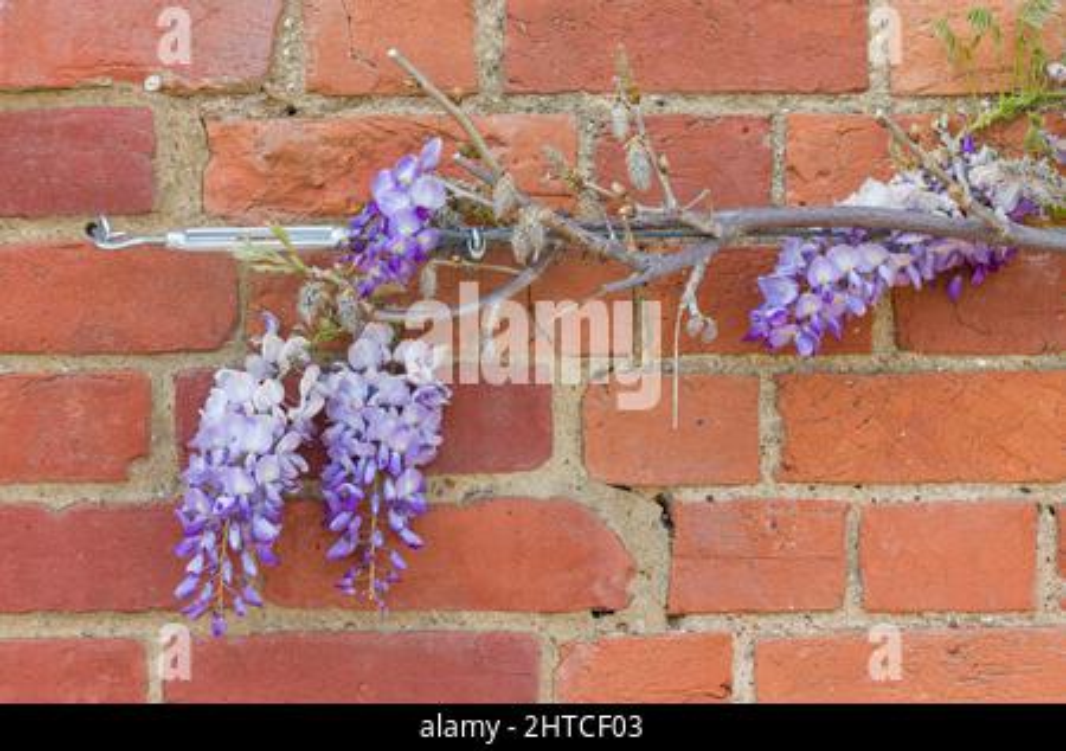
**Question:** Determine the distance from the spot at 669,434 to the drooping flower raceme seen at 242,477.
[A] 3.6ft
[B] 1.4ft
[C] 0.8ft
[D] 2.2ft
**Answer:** [C] 0.8ft

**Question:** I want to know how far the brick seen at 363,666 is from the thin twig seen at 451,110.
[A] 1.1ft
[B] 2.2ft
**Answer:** [A] 1.1ft

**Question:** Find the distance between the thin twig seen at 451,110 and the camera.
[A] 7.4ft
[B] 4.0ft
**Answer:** [B] 4.0ft

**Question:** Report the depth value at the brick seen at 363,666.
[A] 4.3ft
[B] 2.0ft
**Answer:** [A] 4.3ft

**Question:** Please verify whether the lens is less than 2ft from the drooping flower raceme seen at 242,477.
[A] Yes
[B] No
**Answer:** [B] No

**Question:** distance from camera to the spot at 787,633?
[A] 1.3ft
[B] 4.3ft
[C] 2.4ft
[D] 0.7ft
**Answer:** [B] 4.3ft

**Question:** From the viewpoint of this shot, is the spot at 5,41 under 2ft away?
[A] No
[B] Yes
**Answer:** [A] No

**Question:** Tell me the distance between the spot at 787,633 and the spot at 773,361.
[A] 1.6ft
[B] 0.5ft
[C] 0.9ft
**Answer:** [B] 0.5ft

